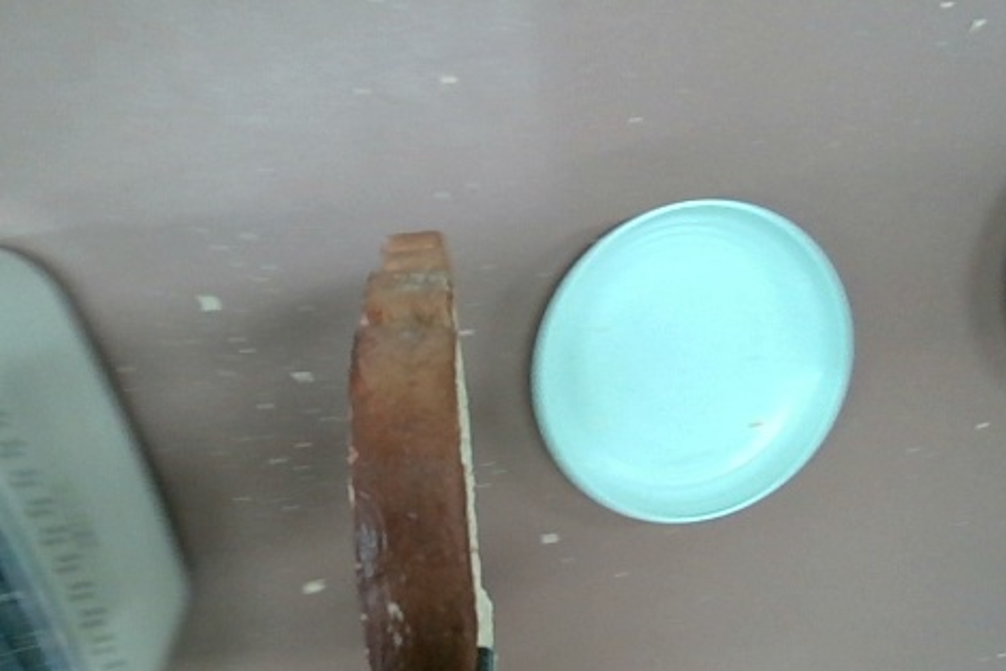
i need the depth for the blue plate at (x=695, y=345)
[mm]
about 513 mm
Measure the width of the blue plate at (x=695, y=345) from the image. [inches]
about 8 in
